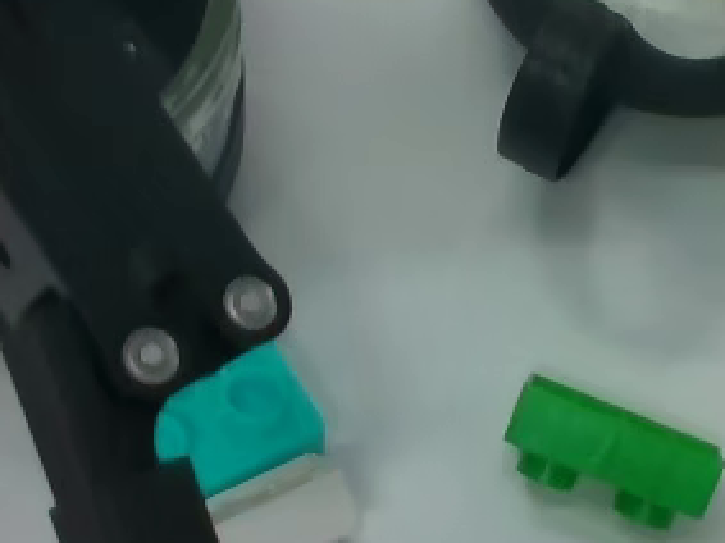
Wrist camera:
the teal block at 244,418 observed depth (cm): 22.4
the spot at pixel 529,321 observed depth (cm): 24.6
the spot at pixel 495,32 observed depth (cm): 27.4
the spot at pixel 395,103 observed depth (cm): 26.5
